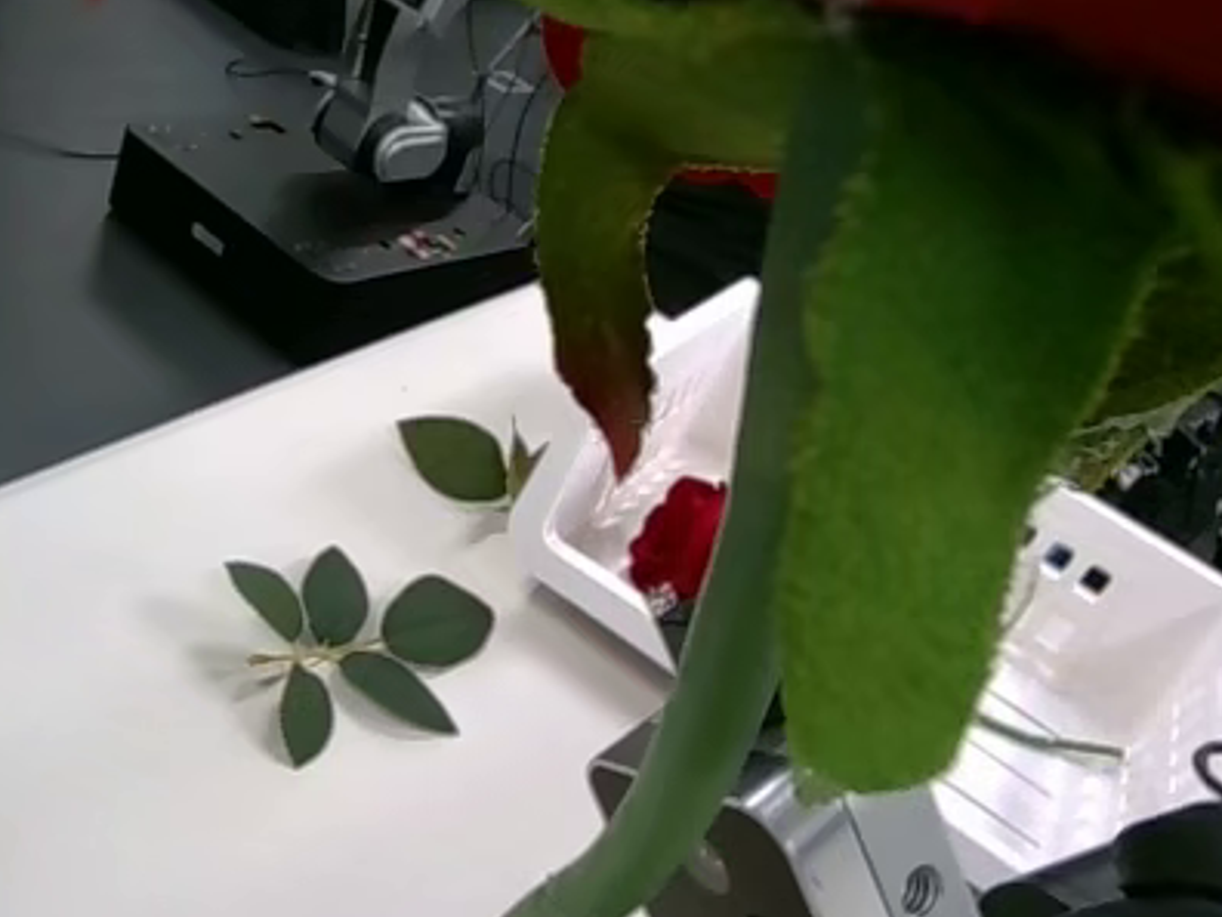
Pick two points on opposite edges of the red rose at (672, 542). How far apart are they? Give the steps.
Real size: about 6.4 cm
Opposite edges: (658, 594), (691, 478)
Apparent size = sqrt((691 - 658)^2 + (594 - 478)^2) = 121 px
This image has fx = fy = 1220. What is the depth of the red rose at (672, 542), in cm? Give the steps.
Depth = focal length * real size / apparent size = 1220 * 6.4 / 121 = 64.5 cm
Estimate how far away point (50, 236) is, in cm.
221.3
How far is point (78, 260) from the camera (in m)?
2.18
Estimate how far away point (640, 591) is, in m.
0.65
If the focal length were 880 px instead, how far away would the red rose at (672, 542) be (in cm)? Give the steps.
Depth = focal length * real size / apparent size = 880 * 6.4 / 121 = 46.5 cm
